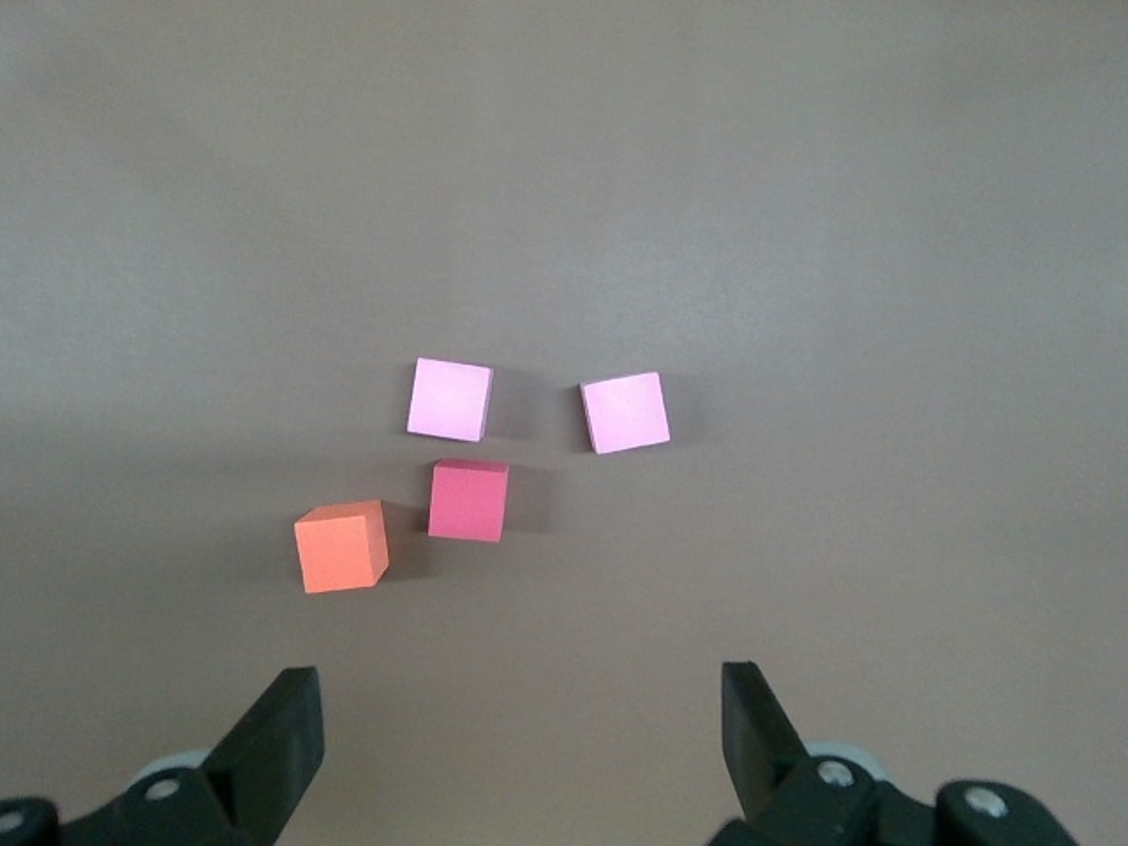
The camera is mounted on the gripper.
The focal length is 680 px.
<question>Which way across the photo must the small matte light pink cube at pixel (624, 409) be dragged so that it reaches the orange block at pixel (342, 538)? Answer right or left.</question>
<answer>left</answer>
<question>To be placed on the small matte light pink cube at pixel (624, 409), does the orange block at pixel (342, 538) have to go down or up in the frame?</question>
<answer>up</answer>
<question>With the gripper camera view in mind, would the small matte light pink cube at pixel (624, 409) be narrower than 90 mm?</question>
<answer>yes</answer>
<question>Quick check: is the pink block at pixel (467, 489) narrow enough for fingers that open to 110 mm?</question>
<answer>yes</answer>
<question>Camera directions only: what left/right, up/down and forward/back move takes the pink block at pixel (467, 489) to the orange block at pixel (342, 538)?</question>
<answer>left 104 mm, down 41 mm, back 3 mm</answer>
